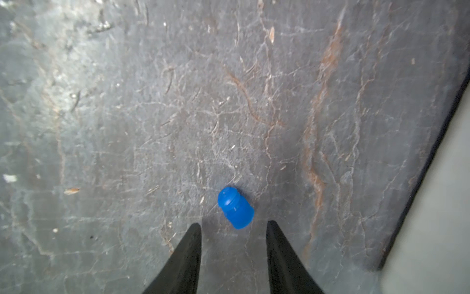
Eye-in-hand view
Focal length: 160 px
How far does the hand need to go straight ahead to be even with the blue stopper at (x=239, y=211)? 0.007 m
